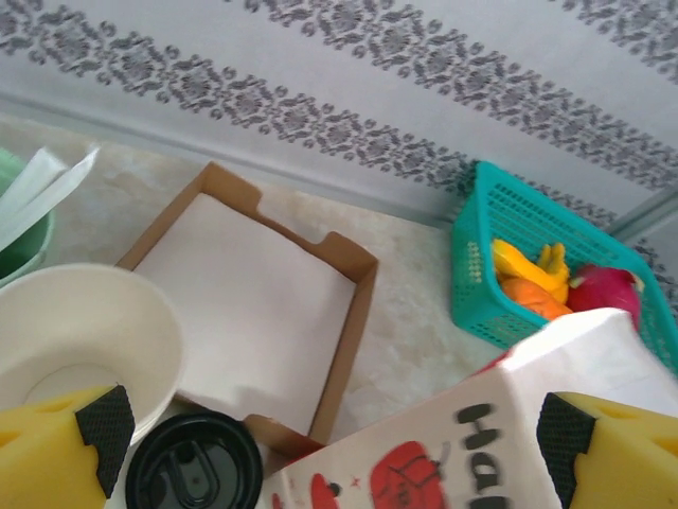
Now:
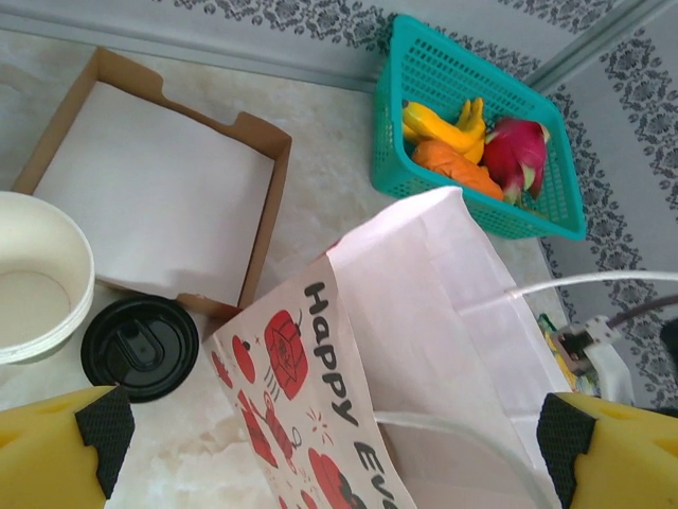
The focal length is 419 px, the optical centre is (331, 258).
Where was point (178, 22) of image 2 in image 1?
[278, 153]
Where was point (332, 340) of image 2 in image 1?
[507, 490]
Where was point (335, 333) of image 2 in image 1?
[514, 479]
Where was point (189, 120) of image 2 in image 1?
[277, 235]
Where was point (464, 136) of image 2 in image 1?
[550, 278]
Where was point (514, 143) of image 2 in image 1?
[603, 290]
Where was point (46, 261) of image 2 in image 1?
[121, 354]
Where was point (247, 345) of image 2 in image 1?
[336, 488]
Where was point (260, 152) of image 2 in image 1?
[342, 273]
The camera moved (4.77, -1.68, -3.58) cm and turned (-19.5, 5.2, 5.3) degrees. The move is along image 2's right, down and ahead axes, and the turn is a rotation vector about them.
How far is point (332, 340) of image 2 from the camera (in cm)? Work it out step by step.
Match in image 1: (507, 490)
Lens distortion: small
With the camera's turn undone = (507, 490) rotated by (19.5, -5.2, -5.3) degrees = (459, 311)
Disparity in x = 459 - 332 = 127 px
Pixels from centre = 459 - 331 = 128 px
Depth = (focal length * move right - pixels from centre * move ahead) / disparity = (419 * 4.77 - 128 * (-3.58)) / 127 = (1998.63 - (-458.24)) / 127 = 2456.87 / 127 = 19.3 cm
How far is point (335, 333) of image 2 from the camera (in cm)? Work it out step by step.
Match in image 1: (514, 479)
Lens distortion: small
With the camera's turn undone = (514, 479) rotated by (19.5, -5.2, -5.3) degrees = (465, 302)
Disparity in x = 465 - 335 = 130 px
Pixels from centre = 465 - 331 = 134 px
Depth = (focal length * move right - pixels from centre * move ahead) / disparity = (419 * 4.77 - 134 * (-3.58)) / 130 = (1998.63 - (-479.72)) / 130 = 2478.35 / 130 = 19.1 cm
